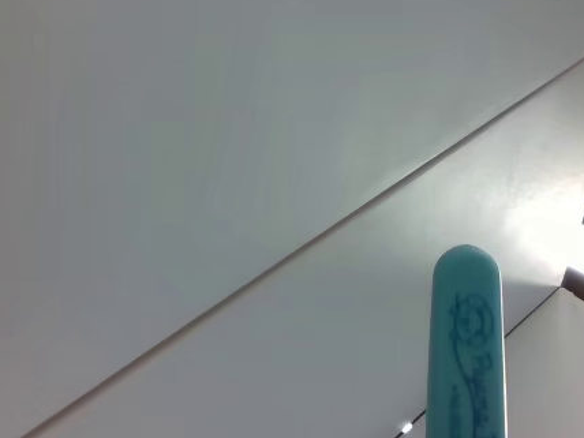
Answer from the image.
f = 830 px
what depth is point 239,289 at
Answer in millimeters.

563

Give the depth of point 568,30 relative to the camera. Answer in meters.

0.725

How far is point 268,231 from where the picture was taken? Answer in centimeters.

54.7

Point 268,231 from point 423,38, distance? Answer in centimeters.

16.7

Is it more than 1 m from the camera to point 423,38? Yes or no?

no

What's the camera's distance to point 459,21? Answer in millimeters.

582

